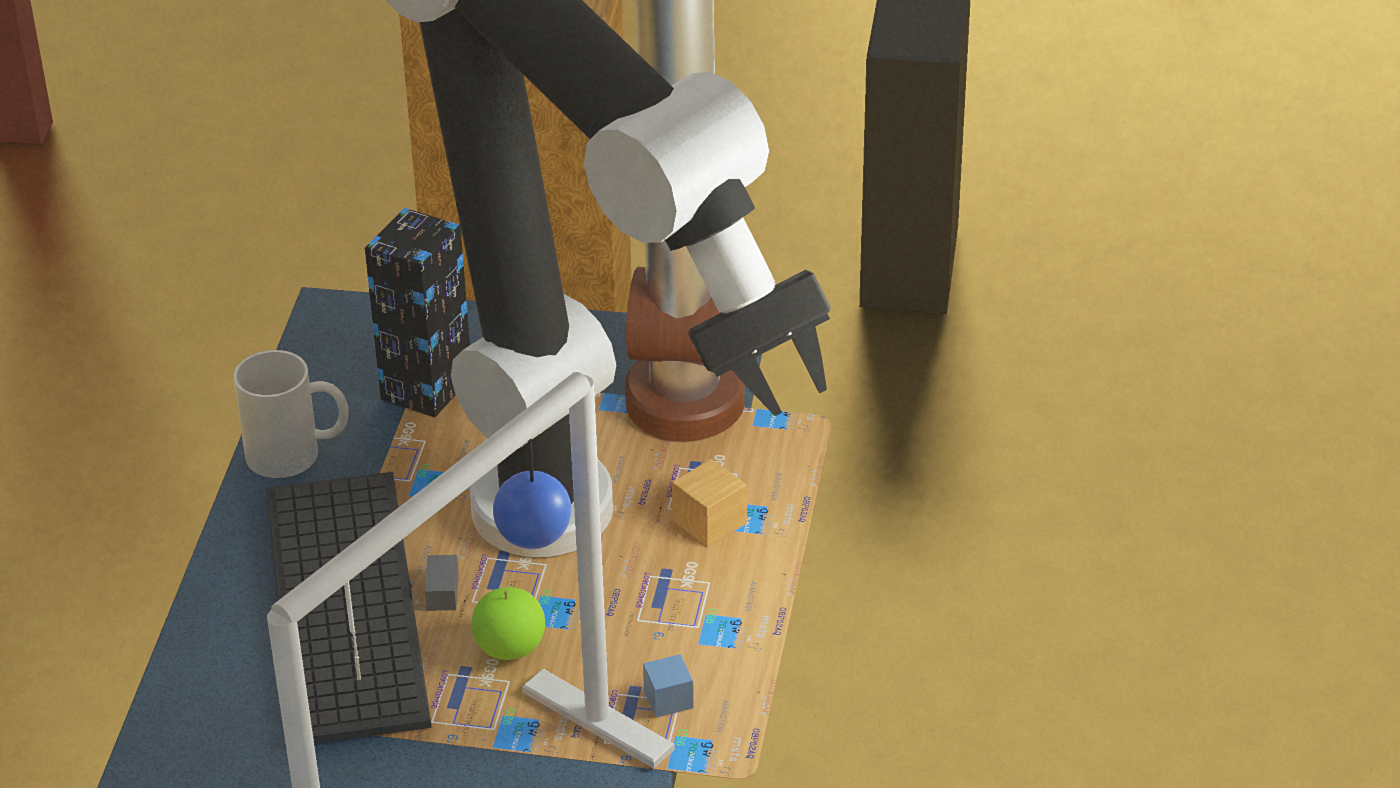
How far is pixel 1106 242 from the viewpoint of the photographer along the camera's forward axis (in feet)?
15.054

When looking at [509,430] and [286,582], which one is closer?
[509,430]

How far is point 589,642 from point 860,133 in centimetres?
231.9

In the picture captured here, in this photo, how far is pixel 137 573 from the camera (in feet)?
13.212

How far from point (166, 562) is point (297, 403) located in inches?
46.08

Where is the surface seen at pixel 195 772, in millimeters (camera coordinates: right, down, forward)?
(-464, 348, 2676)

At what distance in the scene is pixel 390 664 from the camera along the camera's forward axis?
2756 millimetres

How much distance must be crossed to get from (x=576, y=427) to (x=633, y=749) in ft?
1.188

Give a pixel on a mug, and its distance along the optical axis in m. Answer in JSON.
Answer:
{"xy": [281, 413], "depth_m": 2.939}

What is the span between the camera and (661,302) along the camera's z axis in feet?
9.661

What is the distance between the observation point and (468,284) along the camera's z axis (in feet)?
14.167

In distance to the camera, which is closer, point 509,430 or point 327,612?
point 509,430

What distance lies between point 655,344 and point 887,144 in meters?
1.376

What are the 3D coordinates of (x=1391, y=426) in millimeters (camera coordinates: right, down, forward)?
(1006, 47, 4235)

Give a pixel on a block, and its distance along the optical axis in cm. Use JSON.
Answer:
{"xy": [441, 582], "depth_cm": 282.9}

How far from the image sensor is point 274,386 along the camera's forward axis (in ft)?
9.865

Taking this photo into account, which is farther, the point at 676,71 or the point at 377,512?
the point at 377,512

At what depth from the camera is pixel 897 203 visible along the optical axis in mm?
4329

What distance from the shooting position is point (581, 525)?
2.546 metres
